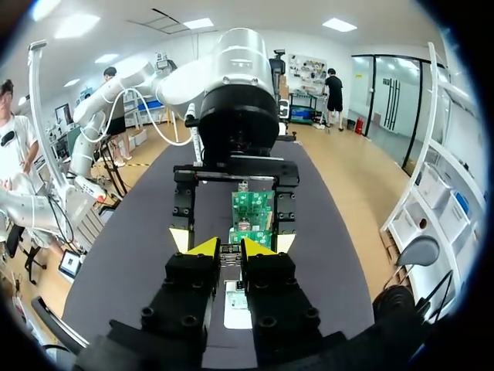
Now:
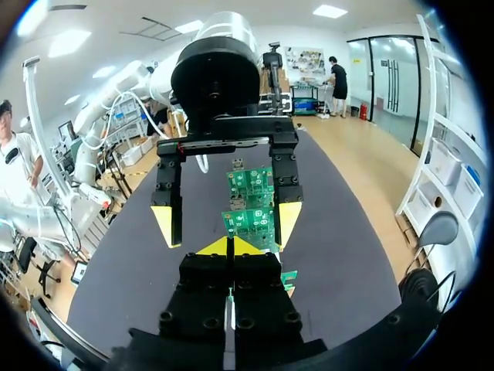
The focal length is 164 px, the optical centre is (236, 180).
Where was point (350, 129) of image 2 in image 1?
[344, 142]
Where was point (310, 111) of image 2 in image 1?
[307, 120]
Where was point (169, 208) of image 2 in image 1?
[186, 231]
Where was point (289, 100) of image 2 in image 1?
[286, 107]
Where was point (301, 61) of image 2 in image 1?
[303, 70]
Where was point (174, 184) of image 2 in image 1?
[191, 210]
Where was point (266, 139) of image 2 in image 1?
[272, 178]
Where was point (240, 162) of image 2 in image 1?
[245, 185]
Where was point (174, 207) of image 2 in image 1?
[190, 230]
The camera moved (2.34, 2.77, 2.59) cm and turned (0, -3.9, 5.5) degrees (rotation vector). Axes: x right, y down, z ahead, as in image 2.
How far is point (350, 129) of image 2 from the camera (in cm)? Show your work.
Match in image 1: (344, 142)
Lens distortion: too large to triangulate
Depth ≈ 251.8 cm
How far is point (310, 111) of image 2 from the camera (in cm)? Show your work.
Match in image 1: (307, 120)
Lens distortion: too large to triangulate
Depth ≈ 337.8 cm
